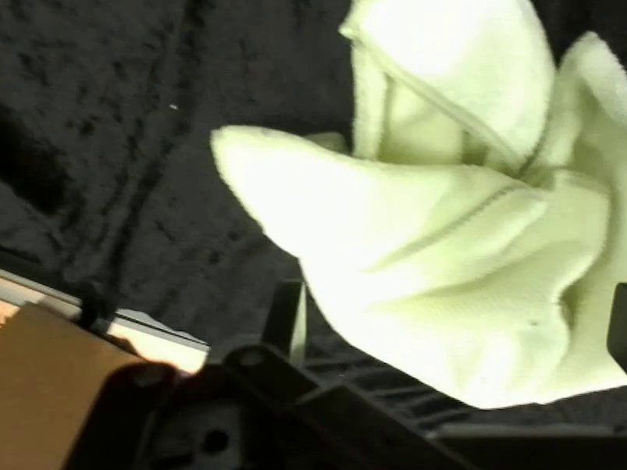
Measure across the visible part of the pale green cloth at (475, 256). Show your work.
True size ≈ 15.4 cm
Edge pixels: (404, 371), (606, 45)
Size in the image = √((606 − 404)² + (371 − 45)²) = 384 px
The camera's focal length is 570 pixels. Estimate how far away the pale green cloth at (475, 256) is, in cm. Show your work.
Depth = focal length × true size ÷ size in the image = 570 × 15.4 ÷ 384 = 22.9 cm
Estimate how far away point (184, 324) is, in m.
0.318
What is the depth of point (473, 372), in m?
0.245
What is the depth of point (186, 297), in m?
0.309
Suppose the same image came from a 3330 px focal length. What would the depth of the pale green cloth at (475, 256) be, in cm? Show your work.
Depth = focal length × true size ÷ size in the image = 3330 × 15.4 ÷ 384 = 133.5 cm
